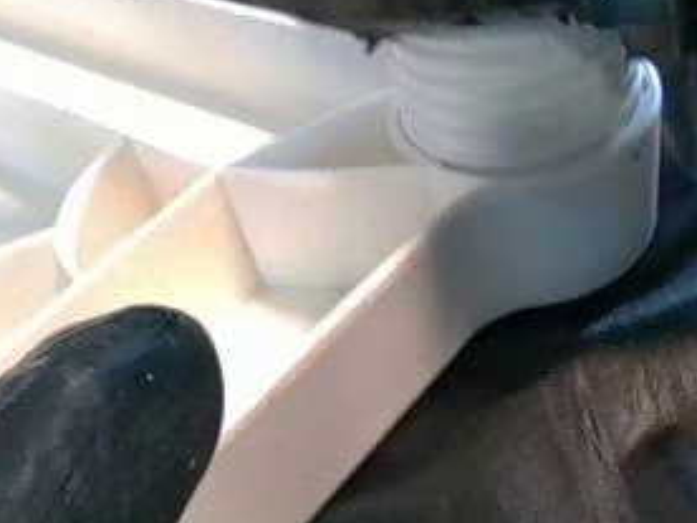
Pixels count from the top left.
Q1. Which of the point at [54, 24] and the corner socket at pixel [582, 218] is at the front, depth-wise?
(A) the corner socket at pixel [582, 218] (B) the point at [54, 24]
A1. A

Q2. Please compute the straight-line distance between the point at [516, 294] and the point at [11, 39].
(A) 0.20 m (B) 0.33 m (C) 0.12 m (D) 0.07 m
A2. A

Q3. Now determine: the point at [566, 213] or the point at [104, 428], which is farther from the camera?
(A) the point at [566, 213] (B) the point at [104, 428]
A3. A

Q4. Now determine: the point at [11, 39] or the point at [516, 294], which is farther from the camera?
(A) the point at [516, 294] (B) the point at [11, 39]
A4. B

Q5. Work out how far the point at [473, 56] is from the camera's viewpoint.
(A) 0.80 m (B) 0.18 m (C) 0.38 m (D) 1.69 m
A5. B

